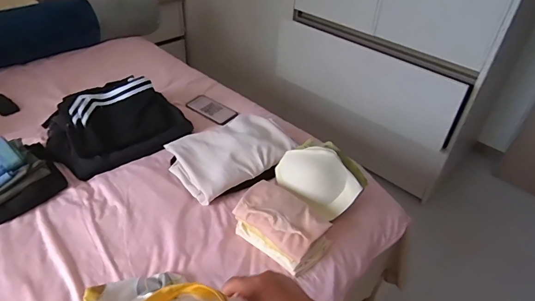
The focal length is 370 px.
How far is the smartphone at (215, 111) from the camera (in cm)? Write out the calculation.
Edges: (192, 99), (231, 120)
Actual size parallel to the image plane ≈ 13.6 cm
Apparent size = √((231 - 192)² + (120 - 99)²) = 44 px
Distance = focal length · actual size / apparent size = 370 · 13.6 / 44 = 114.4 cm
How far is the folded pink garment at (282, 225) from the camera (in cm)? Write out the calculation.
Edges: (247, 190), (316, 240)
Actual size parallel to the image plane ≈ 17.8 cm
Apparent size = √((316 - 247)² + (240 - 190)²) = 85 px
Distance = focal length · actual size / apparent size = 370 · 17.8 / 85 = 77.5 cm
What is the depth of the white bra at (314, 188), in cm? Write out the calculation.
Edges: (285, 152), (352, 203)
Actual size parallel to the image plane ≈ 19.1 cm
Apparent size = √((352 - 285)² + (203 - 152)²) = 84 px
Distance = focal length · actual size / apparent size = 370 · 19.1 / 84 = 84.1 cm
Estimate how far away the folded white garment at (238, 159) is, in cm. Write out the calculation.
Edges: (178, 179), (275, 122)
Actual size parallel to the image plane ≈ 28.7 cm
Apparent size = √((275 - 178)² + (179 - 122)²) = 113 px
Distance = focal length · actual size / apparent size = 370 · 28.7 / 113 = 94.0 cm
